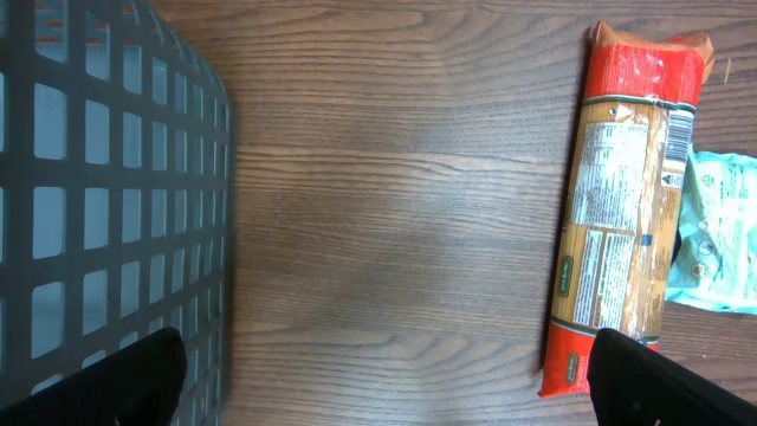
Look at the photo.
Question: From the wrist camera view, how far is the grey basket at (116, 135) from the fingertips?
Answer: about 178 mm

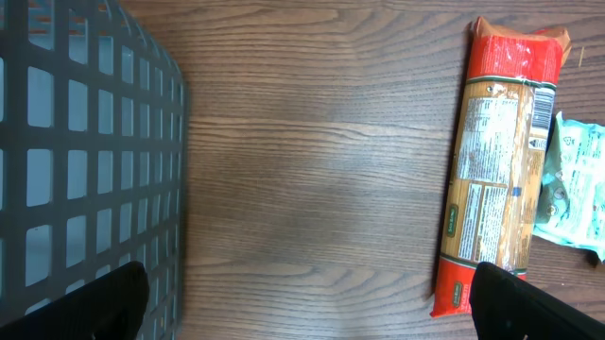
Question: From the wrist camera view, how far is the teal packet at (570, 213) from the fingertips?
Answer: about 324 mm

